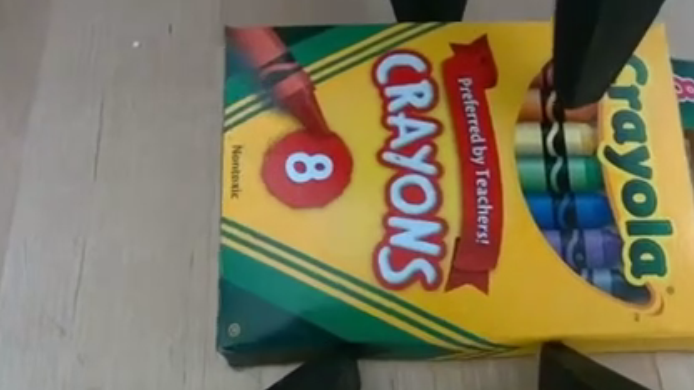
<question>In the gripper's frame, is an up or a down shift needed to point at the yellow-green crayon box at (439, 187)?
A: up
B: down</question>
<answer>A</answer>
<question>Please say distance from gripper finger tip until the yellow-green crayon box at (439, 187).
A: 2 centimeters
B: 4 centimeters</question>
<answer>B</answer>
